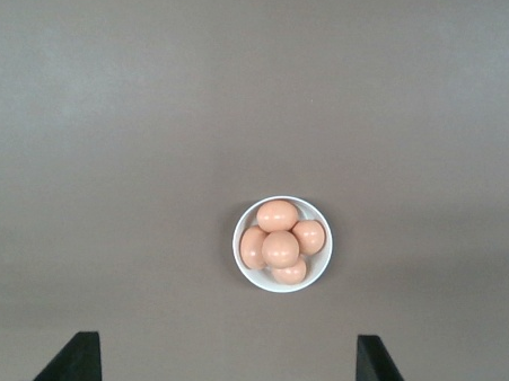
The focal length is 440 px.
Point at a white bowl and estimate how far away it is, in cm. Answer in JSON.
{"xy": [317, 262], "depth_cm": 53.2}
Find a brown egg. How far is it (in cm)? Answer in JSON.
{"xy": [277, 214], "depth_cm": 51.8}
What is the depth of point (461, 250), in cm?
56.7
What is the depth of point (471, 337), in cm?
58.3
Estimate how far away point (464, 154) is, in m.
0.549
